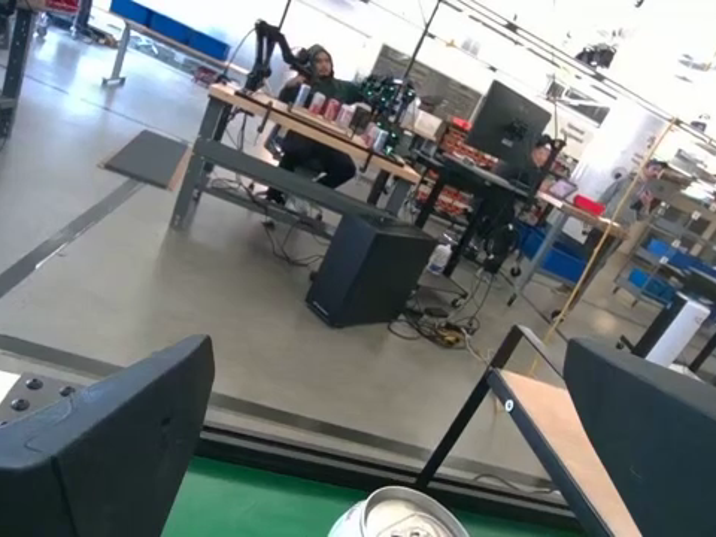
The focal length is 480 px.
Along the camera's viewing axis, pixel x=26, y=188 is 2.54 meters out.
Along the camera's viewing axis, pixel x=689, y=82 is 4.69 meters out.
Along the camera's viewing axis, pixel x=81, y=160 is 3.17 meters out.
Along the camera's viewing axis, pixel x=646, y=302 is 4.71 meters out.
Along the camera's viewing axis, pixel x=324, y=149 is 2.84 meters out.
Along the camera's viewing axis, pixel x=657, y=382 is 0.08 meters out.
